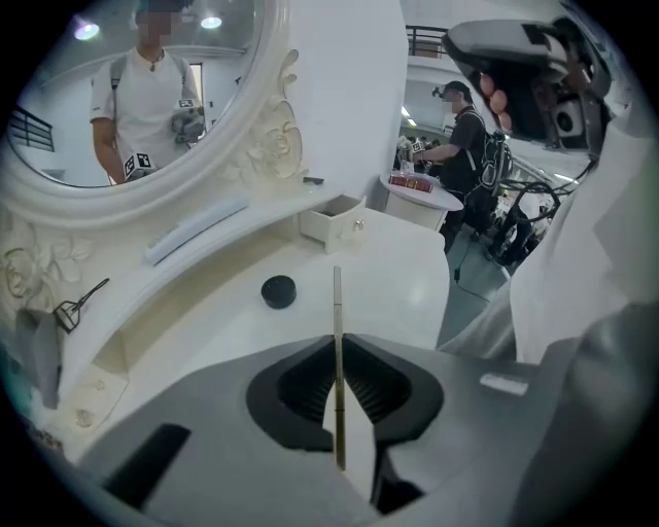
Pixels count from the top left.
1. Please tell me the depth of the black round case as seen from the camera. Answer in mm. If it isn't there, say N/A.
about 213 mm
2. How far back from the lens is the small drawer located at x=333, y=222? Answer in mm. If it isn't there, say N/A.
about 274 mm
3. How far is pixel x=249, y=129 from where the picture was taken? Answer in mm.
about 218 mm
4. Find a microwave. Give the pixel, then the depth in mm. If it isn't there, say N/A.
N/A
